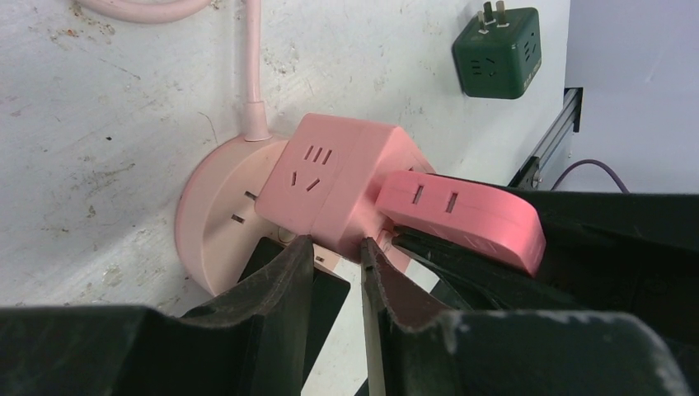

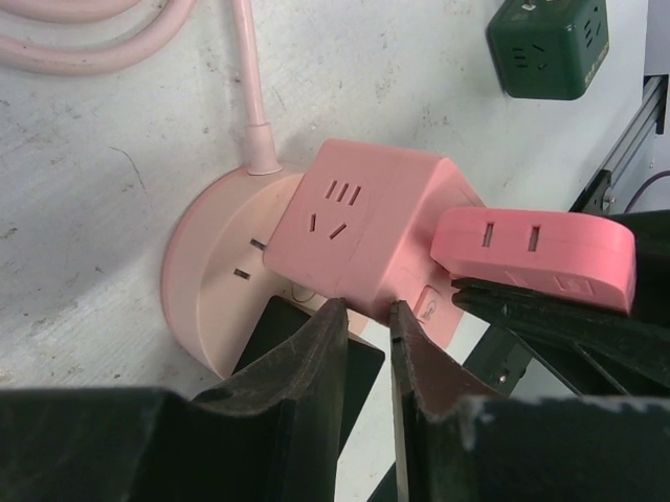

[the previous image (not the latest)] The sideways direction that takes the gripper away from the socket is left.
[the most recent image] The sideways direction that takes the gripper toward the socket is left.
